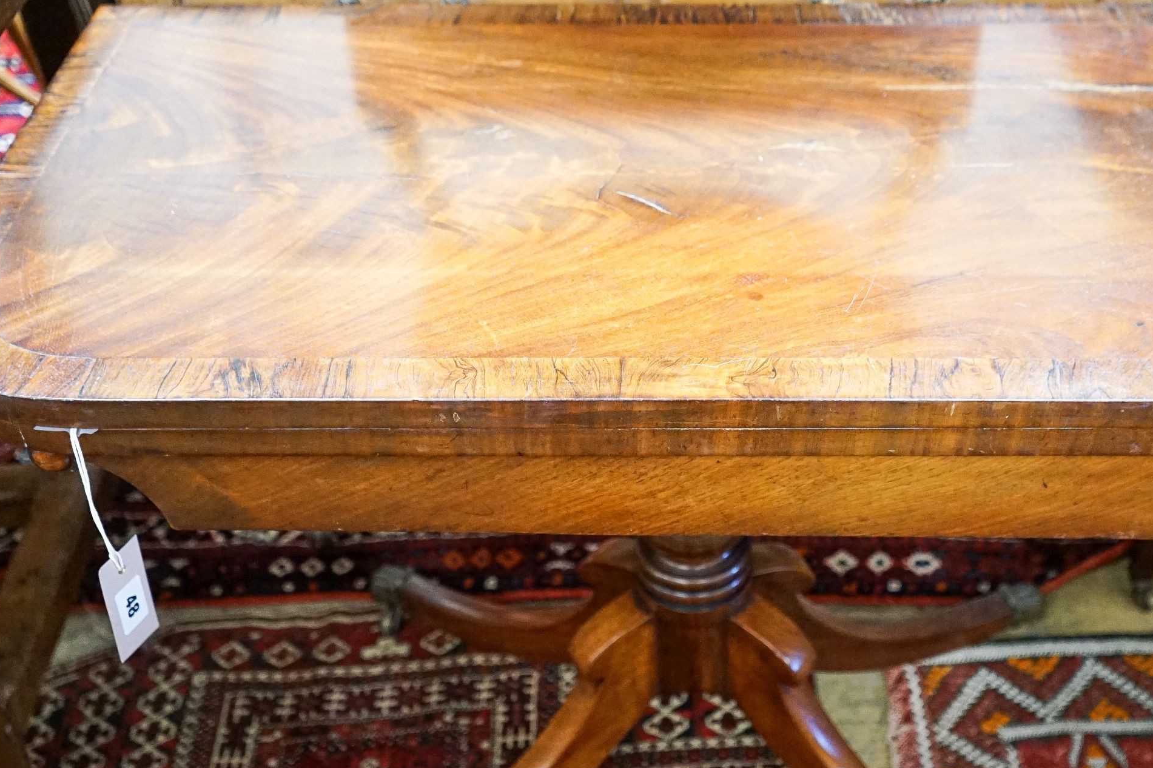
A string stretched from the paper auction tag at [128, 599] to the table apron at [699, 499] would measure 14.3 inches.
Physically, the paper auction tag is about 2.8 inches in length.
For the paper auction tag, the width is 1.3 inches.
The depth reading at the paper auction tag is 45.5 inches.
